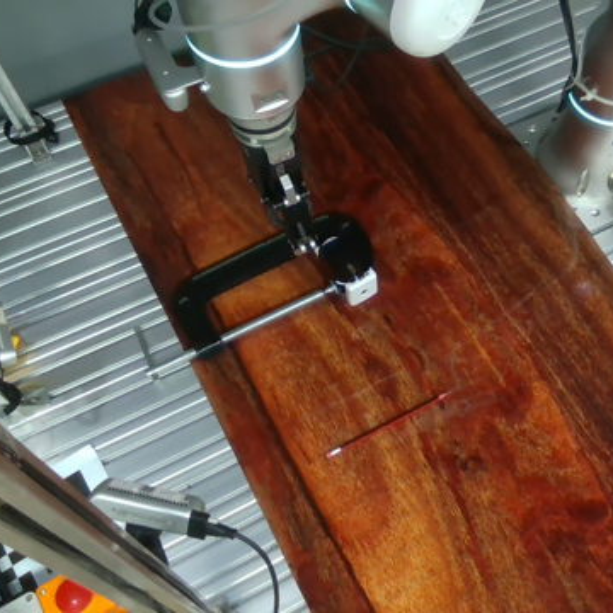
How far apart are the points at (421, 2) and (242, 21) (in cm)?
14.8
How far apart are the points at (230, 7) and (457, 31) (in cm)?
18.5
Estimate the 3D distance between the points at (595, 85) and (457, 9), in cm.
45.2
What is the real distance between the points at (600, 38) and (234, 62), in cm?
51.4
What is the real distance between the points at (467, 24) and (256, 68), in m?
0.188
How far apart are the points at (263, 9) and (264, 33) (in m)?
0.024
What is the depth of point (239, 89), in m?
0.705
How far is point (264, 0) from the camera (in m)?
0.631
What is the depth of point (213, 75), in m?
0.700
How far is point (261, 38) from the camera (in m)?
0.661
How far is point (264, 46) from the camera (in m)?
0.670
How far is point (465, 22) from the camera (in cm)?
65.7
